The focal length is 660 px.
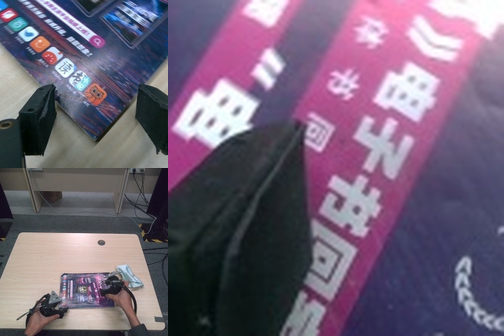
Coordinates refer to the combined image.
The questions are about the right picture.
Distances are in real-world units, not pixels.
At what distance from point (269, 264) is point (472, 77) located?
3.8 centimetres

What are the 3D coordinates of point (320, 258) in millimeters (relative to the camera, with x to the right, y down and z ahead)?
(-2, 12, 93)

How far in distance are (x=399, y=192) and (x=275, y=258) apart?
20 mm

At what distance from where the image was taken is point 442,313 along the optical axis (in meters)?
0.089

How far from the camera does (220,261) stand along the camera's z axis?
7.0 centimetres

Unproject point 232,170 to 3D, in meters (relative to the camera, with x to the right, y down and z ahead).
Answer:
(-0.011, 0.000, 0.081)

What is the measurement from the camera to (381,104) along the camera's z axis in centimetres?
9.5

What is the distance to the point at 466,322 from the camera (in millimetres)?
88

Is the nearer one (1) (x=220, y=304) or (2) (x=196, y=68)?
(1) (x=220, y=304)

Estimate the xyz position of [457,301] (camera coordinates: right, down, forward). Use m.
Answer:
(0.016, 0.018, 0.088)

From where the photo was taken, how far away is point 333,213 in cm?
9.4

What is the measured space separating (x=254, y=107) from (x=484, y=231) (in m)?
0.038

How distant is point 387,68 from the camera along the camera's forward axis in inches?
3.77

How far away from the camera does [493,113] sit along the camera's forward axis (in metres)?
0.092

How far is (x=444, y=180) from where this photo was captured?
0.300ft

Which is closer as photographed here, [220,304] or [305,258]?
[220,304]

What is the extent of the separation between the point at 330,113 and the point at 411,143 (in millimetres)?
13

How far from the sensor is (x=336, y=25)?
0.098 metres

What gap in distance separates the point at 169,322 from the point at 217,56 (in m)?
0.046
